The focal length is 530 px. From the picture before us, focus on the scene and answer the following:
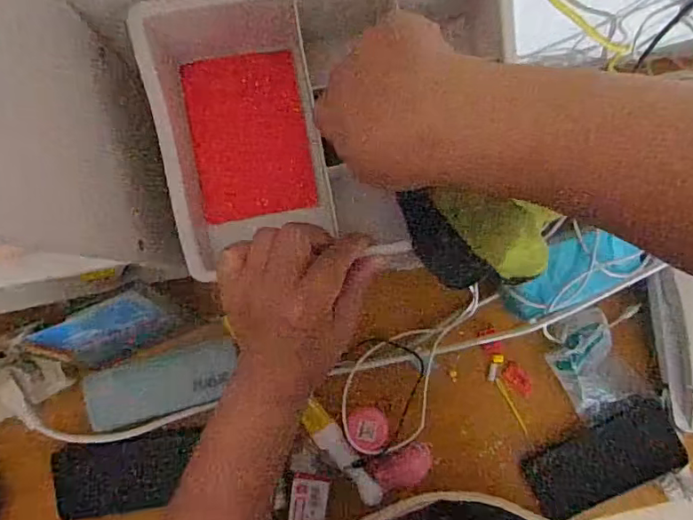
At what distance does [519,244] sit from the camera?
0.414 m

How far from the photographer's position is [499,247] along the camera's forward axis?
415 millimetres

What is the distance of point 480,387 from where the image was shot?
1.925ft

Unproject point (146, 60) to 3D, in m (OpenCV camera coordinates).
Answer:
(-0.118, -0.117, 0.324)

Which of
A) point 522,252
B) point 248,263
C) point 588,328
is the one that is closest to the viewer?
point 248,263

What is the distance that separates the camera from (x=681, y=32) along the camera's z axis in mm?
517

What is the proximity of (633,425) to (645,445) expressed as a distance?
27 millimetres

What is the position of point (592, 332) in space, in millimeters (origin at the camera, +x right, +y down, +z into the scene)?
(261, 78, 546)

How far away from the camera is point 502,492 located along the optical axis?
578 millimetres

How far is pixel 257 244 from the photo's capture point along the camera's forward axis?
334mm

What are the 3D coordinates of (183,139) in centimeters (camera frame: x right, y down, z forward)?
(-10.9, -8.0, 36.1)

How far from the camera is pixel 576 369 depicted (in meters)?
0.544

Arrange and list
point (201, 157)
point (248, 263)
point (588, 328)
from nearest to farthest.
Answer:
point (248, 263) → point (201, 157) → point (588, 328)

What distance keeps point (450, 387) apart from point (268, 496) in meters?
0.229

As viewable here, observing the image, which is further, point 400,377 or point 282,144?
point 400,377

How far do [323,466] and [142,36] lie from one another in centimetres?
42.5

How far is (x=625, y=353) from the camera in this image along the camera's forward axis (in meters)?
0.595

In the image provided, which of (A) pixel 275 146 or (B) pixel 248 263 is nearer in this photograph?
(B) pixel 248 263

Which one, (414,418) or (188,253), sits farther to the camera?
(414,418)

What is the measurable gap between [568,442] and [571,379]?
81 mm

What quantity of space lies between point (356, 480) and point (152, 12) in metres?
0.455

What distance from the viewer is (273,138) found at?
378 mm

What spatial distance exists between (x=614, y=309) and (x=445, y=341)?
0.205 m
